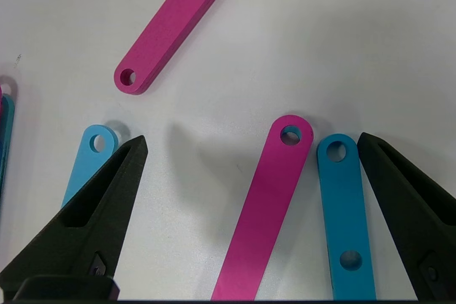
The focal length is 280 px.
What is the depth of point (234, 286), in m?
0.132
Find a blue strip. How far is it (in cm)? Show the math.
Position in the image: (340, 177)
Endpoints: (324, 220), (365, 215)
Size in pixels = √((365 - 324)² + (220 - 215)²) = 41 px
Real size ≈ 1.8 cm
Depth = focal length × real size / size in pixels = 280 × 1.8 / 41 = 12.3 cm
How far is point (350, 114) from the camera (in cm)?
13.1
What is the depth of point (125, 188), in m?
0.103
